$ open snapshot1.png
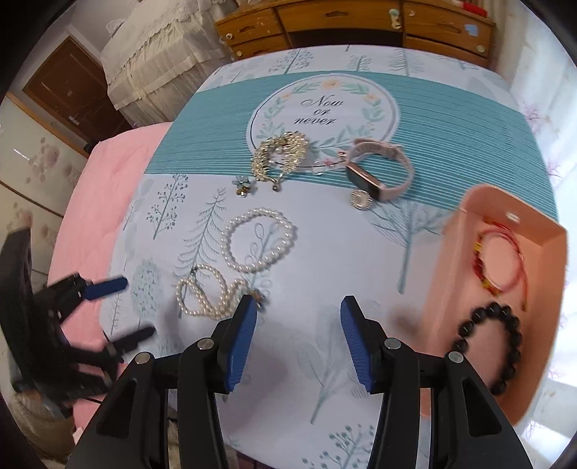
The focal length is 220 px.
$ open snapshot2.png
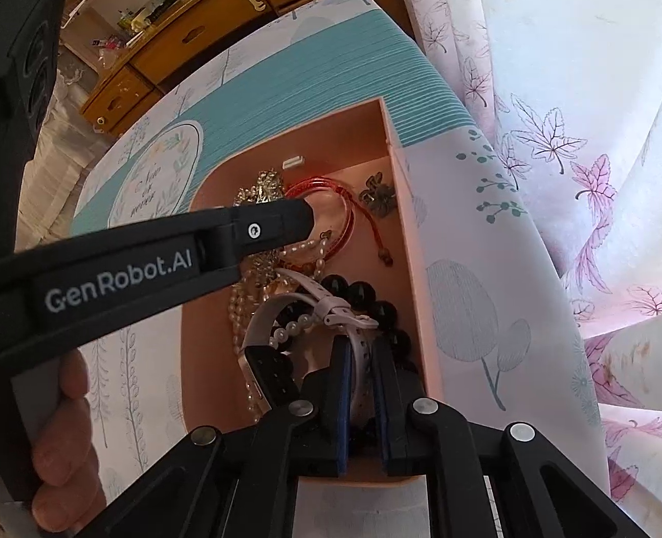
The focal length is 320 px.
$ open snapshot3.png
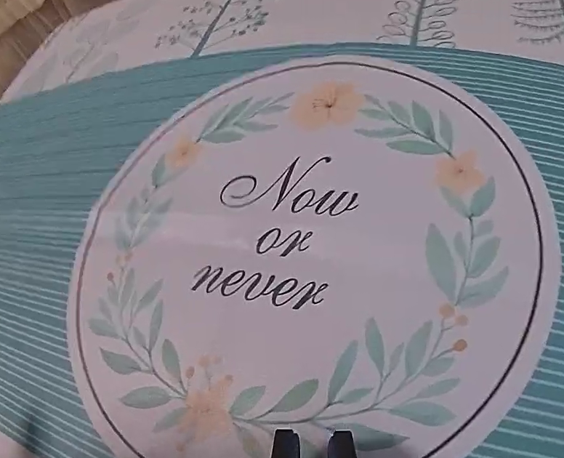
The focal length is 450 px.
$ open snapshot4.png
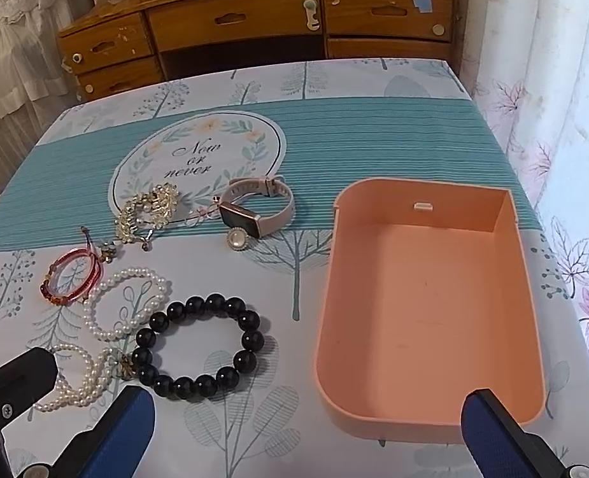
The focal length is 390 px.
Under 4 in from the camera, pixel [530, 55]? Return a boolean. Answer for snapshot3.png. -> false
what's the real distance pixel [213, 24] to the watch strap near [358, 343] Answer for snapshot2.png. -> approx. 40.1 in
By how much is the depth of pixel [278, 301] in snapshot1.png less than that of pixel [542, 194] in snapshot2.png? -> 6.1 in
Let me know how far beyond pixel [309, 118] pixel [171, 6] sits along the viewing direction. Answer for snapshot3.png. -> approx. 4.7 in
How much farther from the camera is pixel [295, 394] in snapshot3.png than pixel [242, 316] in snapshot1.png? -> 1.6 in
